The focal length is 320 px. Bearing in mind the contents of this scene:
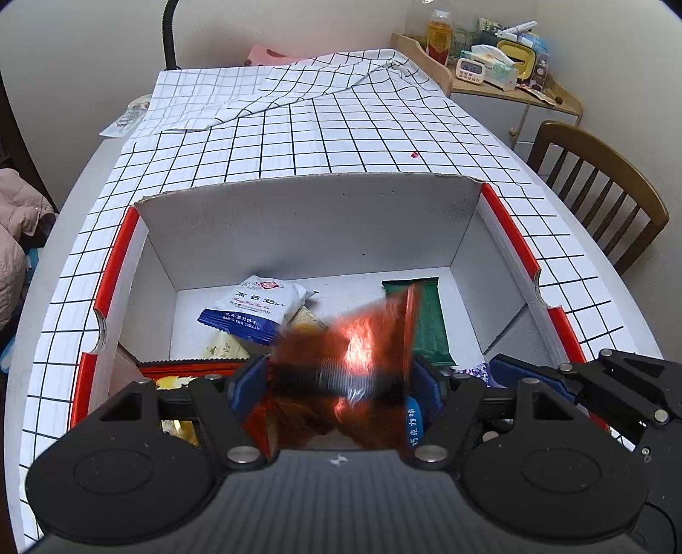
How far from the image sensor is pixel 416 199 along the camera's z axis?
0.773 feet

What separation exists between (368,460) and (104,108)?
107.4 cm

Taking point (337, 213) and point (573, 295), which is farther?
point (573, 295)

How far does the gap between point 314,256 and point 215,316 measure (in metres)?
0.098

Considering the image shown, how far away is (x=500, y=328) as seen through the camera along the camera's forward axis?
0.222 metres

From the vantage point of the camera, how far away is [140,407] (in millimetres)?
79

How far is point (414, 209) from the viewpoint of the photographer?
0.244 meters

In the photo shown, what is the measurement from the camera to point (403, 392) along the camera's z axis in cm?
11.8

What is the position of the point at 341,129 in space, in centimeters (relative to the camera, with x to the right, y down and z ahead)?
(0.6, -25.2, 47.9)

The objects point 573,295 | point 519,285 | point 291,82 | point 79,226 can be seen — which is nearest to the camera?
point 519,285

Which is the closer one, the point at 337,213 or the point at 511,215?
the point at 337,213

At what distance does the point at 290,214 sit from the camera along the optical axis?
23.2 cm

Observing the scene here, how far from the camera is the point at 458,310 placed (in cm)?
27.7

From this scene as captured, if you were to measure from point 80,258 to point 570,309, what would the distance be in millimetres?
576

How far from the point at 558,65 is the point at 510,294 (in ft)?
3.803

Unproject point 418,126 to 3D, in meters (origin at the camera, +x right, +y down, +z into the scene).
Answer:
(0.142, -0.278, 0.502)

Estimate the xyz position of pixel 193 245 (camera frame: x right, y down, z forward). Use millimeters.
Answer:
(-116, -31, 237)

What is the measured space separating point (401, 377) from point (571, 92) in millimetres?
1228

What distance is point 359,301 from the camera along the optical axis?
27.9 centimetres

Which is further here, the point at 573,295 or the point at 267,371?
the point at 573,295

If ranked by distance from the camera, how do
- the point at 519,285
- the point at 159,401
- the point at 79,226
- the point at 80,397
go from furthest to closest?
1. the point at 79,226
2. the point at 519,285
3. the point at 80,397
4. the point at 159,401

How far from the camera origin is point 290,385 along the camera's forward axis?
11.9 cm

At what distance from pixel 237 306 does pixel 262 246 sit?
5.7 centimetres
